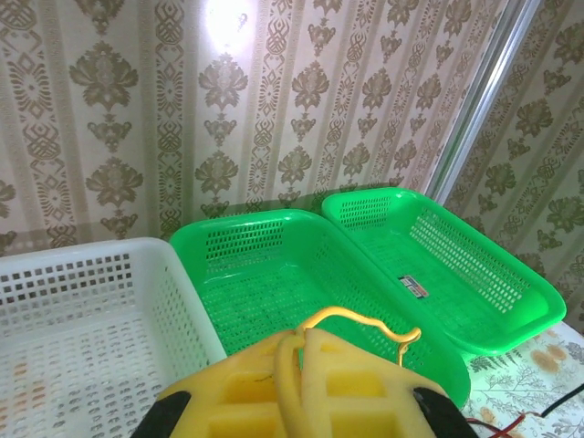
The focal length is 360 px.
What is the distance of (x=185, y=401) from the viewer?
62mm

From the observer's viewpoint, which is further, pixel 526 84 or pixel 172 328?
pixel 526 84

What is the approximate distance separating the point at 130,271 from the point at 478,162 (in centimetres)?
73.5

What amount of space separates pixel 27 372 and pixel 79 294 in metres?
0.096

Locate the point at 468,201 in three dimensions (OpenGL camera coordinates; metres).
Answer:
(0.406, 0.043, -0.829)

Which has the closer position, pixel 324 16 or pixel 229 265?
pixel 324 16

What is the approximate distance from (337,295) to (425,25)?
1.549ft

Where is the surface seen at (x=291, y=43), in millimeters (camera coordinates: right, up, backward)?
(-5, 243, -487)

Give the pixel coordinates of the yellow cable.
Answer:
(365, 316)

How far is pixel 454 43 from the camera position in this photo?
651 mm

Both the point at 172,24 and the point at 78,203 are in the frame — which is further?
the point at 78,203

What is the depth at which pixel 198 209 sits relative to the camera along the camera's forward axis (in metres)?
0.558

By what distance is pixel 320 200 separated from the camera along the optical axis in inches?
27.39

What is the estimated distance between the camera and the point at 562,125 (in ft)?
2.124

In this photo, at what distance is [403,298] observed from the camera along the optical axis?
46.9 cm

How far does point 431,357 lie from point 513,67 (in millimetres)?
607

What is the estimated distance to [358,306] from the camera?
0.525 m

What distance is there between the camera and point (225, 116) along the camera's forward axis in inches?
19.52
